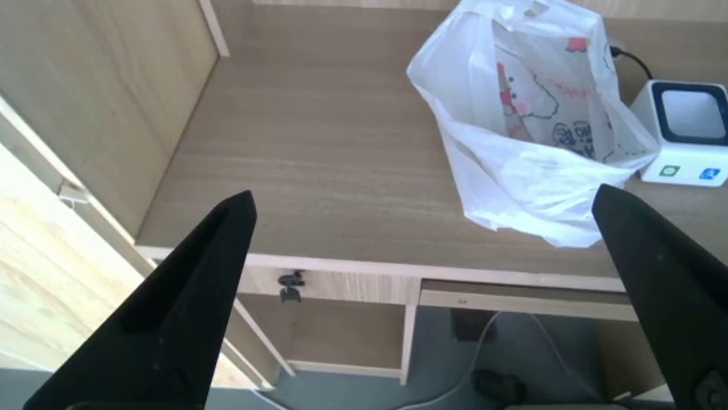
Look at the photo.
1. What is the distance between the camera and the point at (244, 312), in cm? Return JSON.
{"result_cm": 72.0}
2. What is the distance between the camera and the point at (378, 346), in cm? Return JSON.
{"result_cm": 98.8}
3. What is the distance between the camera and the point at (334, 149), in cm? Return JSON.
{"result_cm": 54.6}
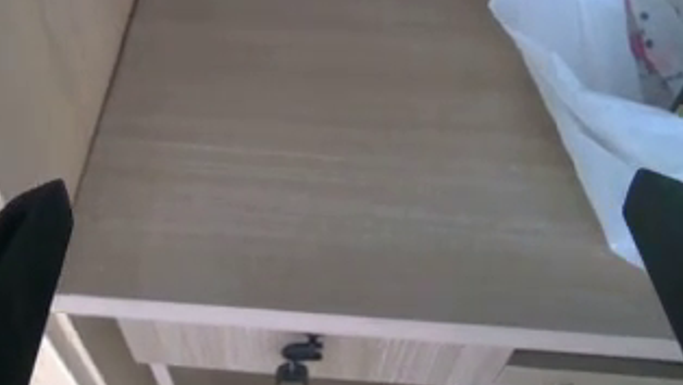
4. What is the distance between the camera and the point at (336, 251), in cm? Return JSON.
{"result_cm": 47.6}
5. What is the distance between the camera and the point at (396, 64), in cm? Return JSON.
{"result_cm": 58.5}
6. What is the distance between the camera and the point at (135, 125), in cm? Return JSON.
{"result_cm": 52.6}
